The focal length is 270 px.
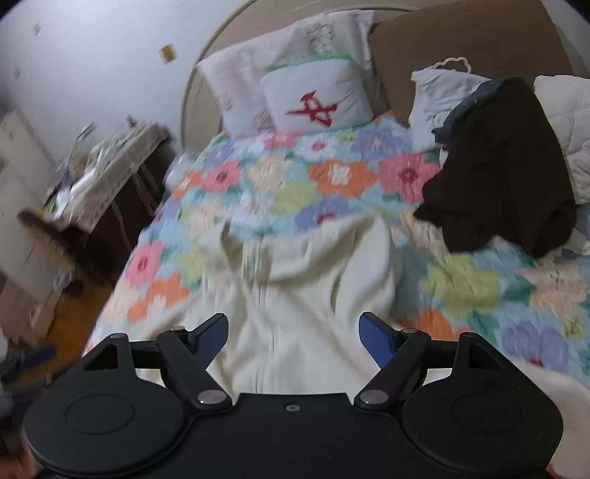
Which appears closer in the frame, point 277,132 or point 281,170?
point 281,170

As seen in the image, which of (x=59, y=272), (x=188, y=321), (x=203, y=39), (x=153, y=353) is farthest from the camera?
(x=59, y=272)

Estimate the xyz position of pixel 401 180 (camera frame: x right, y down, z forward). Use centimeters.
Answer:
(26.1, -17.8, 58.8)

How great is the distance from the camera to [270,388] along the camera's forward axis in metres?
0.377

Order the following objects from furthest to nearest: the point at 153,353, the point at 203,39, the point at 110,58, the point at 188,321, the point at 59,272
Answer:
the point at 59,272 > the point at 110,58 > the point at 203,39 > the point at 188,321 > the point at 153,353

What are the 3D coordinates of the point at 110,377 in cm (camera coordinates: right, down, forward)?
(-4.7, 3.2, 5.6)

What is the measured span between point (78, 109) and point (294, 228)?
6.396ft

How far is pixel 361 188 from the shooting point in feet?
2.008

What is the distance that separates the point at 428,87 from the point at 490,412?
76.8cm

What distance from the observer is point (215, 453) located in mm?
40

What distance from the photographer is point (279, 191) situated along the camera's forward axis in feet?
2.332

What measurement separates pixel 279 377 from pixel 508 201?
1.578 feet

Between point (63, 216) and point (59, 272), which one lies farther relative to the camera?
point (59, 272)

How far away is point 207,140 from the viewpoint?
1203 mm

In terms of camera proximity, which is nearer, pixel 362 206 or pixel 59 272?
pixel 362 206

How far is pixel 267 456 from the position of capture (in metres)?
0.041

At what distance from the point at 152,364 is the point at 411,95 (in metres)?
0.836

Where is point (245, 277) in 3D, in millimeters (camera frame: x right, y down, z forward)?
(-78, 37, 479)

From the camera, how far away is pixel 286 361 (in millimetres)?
398

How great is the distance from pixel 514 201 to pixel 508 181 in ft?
0.126

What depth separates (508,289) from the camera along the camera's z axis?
32.9 cm

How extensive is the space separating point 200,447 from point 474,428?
0.184 ft

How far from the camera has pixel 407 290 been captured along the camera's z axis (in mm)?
401
